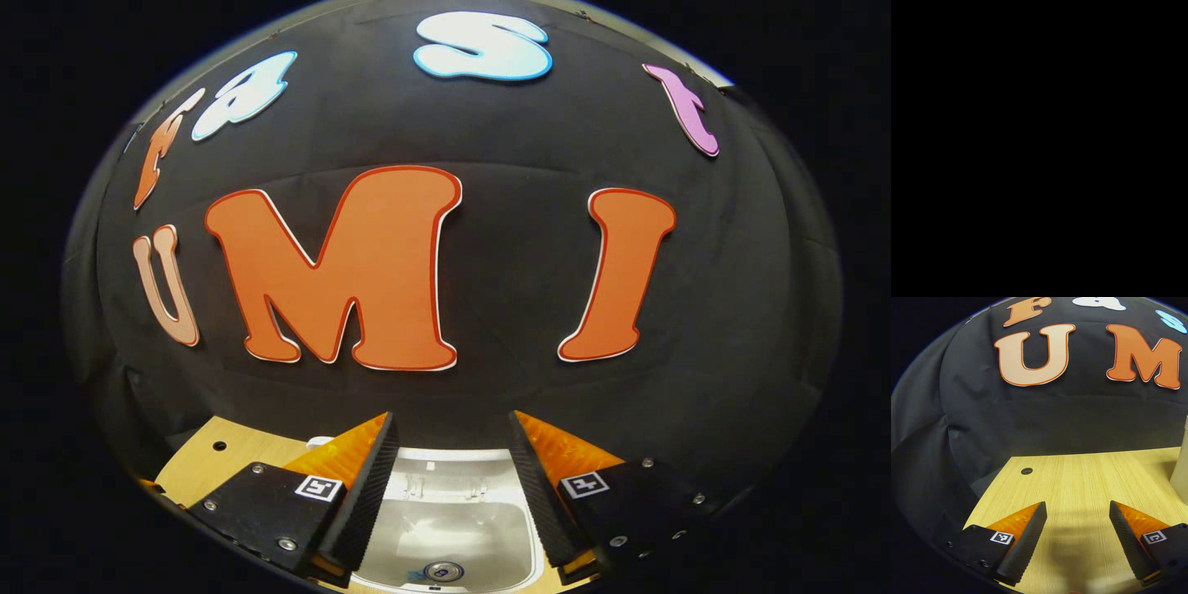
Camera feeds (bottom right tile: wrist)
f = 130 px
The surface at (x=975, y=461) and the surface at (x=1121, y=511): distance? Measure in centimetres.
Approx. 64.2 cm.
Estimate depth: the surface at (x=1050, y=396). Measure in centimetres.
Approx. 45.2 cm.
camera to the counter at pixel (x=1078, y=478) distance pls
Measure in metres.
Approx. 0.470 m.
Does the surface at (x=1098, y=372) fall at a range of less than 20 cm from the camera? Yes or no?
No.
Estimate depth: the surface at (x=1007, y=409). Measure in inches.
Approx. 20.4 in.
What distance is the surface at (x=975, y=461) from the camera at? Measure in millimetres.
Approx. 600 mm.
